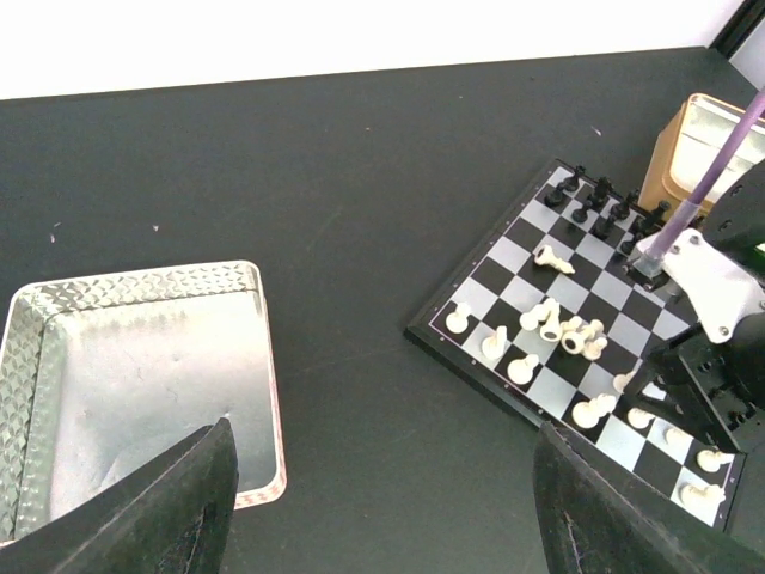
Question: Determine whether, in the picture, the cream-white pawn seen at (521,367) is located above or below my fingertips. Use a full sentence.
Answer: In the picture, the cream-white pawn seen at (521,367) is above the fingertips.

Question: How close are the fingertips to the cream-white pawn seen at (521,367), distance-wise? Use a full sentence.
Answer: The Euclidean distance from the gripper fingertips to the cream-white pawn seen at (521,367) is 11.8 in.

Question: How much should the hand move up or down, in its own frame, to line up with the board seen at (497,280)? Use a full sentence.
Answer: The TCP, moving up or down in gripper coordinates to center on the board seen at (497,280), needs to go 4.1 in down.

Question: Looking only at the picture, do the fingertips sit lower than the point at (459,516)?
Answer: No.

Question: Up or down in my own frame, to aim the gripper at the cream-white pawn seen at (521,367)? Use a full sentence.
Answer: To aim directly at the cream-white pawn seen at (521,367), the end effector must shift, in its own frame, down.

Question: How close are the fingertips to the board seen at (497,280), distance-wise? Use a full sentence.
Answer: The Euclidean distance from the gripper fingertips to the board seen at (497,280) is 13.6 in.

